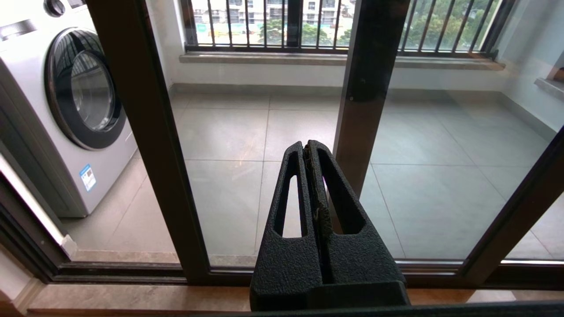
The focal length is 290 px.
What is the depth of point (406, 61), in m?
0.530
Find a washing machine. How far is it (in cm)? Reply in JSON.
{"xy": [65, 129], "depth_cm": 102.8}
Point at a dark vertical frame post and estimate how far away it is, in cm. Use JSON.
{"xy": [380, 14], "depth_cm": 48.4}
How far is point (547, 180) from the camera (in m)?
0.719
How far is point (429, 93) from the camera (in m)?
0.568
